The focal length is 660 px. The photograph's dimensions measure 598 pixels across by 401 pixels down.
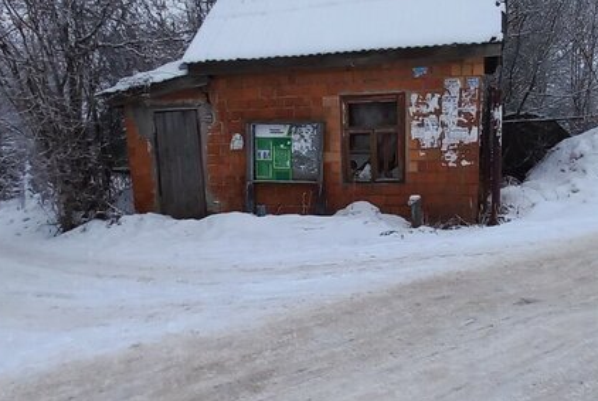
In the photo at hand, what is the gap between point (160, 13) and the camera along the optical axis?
1523 centimetres

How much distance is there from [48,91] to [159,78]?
2.66m

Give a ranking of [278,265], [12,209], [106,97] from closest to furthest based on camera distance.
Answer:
[278,265] < [106,97] < [12,209]

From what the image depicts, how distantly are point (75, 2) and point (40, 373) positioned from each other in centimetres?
1067

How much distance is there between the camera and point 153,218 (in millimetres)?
11543

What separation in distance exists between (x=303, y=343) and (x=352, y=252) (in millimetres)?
3634

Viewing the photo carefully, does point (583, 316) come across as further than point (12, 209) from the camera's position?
No

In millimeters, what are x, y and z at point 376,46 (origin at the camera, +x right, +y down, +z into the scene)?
(1193, -2302, 10351)

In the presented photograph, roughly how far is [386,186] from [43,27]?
721cm

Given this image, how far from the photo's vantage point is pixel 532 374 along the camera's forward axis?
3.51m

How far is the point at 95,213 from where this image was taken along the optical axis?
12875 millimetres

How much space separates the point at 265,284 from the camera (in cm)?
629

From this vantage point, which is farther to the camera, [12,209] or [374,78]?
[12,209]

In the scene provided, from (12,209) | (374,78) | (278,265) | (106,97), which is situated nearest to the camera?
(278,265)

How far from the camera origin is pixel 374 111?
1086 cm

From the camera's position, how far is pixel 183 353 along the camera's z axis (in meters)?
4.26

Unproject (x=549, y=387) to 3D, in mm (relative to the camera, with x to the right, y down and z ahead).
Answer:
(1326, 994, 3333)

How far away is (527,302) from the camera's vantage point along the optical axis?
4.87m

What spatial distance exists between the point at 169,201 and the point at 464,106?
5.46m

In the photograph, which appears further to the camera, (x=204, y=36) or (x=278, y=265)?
(x=204, y=36)

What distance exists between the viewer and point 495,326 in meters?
4.35

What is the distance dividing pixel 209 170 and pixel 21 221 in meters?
6.05

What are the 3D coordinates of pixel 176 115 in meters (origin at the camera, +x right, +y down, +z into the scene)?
(-2.15, -1.44, 11.91)
